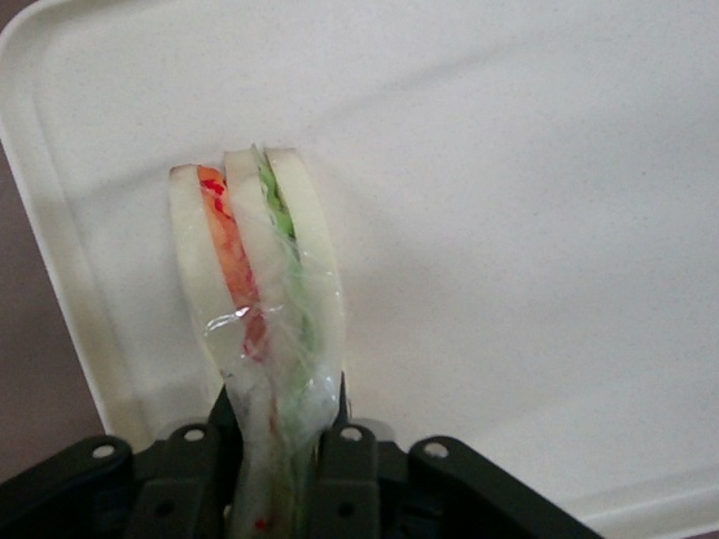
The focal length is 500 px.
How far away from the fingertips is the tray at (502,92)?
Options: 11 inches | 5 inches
5 inches
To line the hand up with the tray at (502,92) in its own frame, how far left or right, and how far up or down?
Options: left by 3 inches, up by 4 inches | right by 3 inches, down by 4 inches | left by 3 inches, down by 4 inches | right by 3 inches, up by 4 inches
right by 3 inches, up by 4 inches
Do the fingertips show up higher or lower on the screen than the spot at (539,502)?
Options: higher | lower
higher
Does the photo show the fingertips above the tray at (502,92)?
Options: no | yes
no
